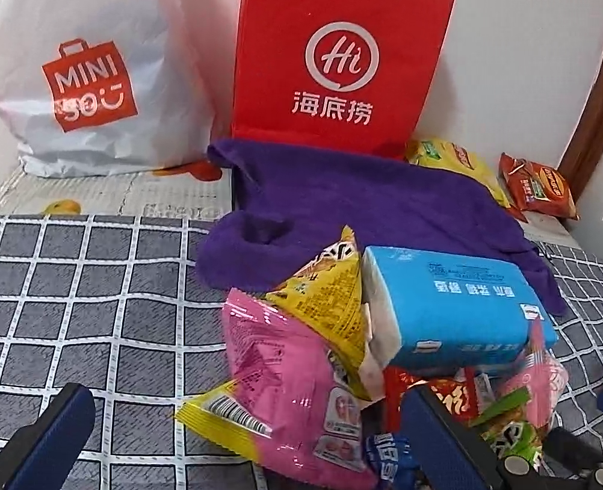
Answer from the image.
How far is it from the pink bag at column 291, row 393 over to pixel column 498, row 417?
~10.6 centimetres
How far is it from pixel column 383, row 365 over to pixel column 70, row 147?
~37.5 centimetres
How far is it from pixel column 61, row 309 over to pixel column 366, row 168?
~37.2 centimetres
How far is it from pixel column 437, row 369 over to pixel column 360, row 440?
~9.3 centimetres
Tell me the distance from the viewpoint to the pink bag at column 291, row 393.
~15.6 centimetres
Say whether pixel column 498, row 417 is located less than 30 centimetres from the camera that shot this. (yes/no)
Yes
